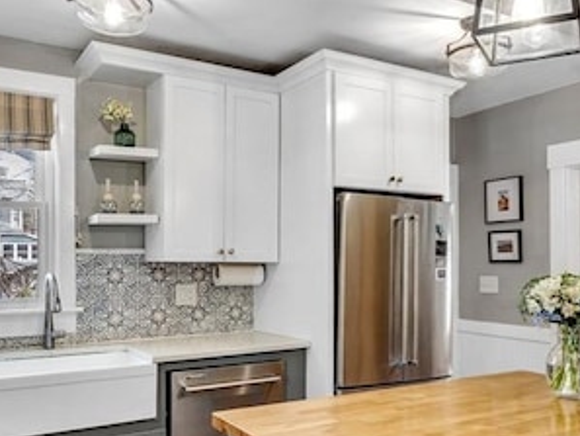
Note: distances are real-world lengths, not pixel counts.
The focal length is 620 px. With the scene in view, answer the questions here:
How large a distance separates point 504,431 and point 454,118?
3.64 meters

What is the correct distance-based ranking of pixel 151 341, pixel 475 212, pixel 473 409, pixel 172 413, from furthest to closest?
pixel 475 212 → pixel 151 341 → pixel 172 413 → pixel 473 409

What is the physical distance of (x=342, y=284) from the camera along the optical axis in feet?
10.4

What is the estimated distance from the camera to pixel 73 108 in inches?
133

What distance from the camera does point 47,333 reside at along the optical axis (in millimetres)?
3132

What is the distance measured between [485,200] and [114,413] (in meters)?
3.07

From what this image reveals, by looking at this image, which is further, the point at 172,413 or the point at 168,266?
the point at 168,266

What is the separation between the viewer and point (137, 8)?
2373 millimetres

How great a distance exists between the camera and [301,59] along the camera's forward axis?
3550 millimetres

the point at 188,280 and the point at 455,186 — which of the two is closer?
the point at 188,280

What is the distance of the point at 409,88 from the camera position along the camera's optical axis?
358 cm

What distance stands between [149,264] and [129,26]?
1519 mm

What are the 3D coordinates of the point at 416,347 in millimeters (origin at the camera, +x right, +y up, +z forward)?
(701, -711, 3330)

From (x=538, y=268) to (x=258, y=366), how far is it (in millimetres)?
2148

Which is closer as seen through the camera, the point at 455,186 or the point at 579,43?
the point at 579,43

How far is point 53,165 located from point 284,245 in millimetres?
1312

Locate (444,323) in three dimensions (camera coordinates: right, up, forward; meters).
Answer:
(0.88, -0.60, 3.44)

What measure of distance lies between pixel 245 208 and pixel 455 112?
2088 millimetres

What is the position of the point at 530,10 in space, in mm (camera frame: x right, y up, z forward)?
(551, 470, 1428)

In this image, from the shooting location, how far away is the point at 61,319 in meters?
3.24

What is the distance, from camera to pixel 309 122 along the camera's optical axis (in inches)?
135

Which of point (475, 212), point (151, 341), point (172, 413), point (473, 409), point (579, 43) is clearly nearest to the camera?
point (579, 43)

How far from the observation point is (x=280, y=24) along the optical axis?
3040 millimetres
